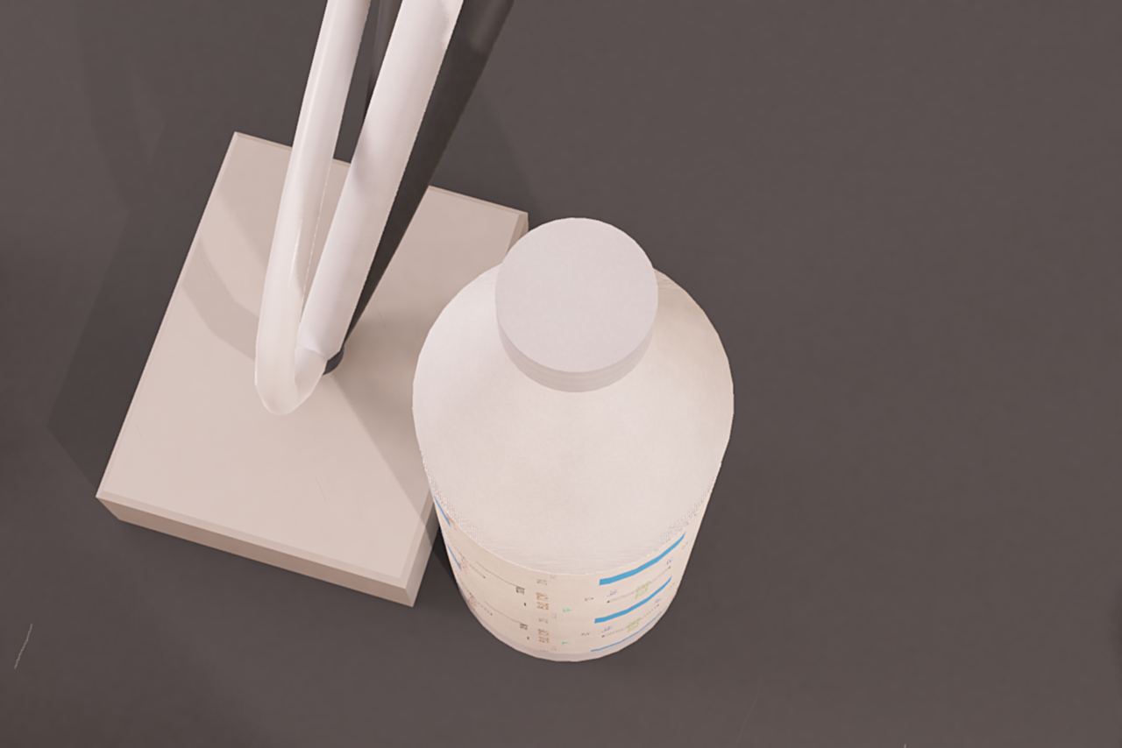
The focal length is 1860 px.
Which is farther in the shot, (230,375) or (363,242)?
(230,375)

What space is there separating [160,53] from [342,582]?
18.6cm

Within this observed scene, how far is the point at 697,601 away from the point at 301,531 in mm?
118

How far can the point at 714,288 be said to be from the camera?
22.66 inches

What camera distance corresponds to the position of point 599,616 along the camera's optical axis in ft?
1.548

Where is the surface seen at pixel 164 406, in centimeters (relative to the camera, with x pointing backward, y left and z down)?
(-52.9, 11.3, 0.9)

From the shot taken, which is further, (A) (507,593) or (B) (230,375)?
(B) (230,375)

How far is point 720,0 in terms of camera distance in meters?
0.605

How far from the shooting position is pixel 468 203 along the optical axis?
54.8cm

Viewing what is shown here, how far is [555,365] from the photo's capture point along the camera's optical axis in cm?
33.7

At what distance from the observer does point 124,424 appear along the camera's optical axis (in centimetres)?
52.9

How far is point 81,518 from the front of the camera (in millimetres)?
553

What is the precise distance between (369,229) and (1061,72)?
0.248 meters

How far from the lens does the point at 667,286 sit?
40.2cm

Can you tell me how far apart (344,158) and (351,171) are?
120mm

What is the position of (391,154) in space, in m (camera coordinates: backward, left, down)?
(-0.459, 0.042, -0.054)

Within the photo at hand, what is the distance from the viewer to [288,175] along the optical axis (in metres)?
0.457

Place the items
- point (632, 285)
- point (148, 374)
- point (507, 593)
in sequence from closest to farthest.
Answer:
1. point (632, 285)
2. point (507, 593)
3. point (148, 374)

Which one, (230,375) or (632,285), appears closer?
(632,285)

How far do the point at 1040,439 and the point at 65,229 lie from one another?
1.007 feet

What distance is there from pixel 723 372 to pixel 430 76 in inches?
4.17

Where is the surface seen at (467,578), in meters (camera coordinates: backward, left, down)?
(-0.485, 0.024, 0.053)

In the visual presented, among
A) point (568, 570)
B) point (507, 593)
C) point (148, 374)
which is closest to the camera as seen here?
point (568, 570)
